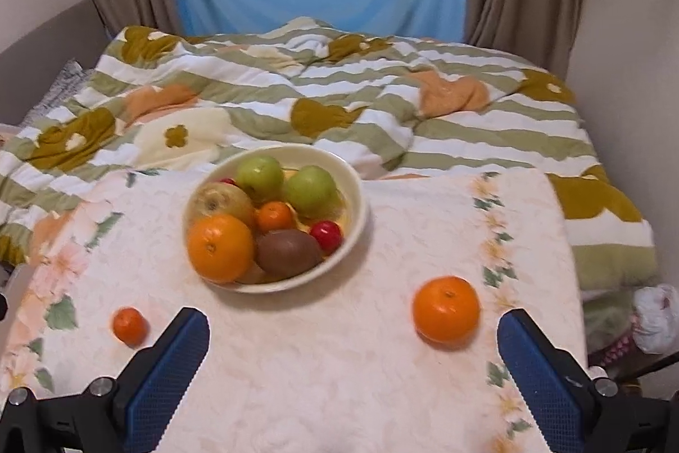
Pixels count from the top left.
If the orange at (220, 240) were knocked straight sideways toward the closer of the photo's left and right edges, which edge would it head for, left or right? left
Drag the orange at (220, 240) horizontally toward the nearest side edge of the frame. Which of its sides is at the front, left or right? left
